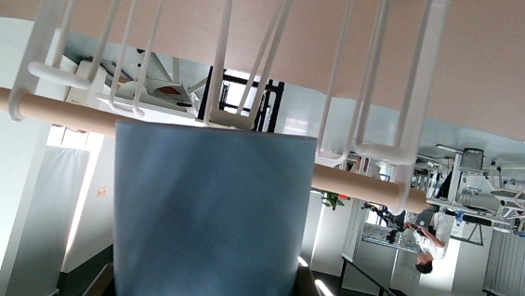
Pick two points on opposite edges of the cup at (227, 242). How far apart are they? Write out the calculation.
Real span ≈ 6.3 cm
Edges: (114, 241), (301, 244)
Span in pixels = √((301 − 114)² + (244 − 241)²) = 187 px
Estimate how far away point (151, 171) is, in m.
0.105
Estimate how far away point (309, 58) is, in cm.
49.5
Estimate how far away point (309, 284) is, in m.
0.135
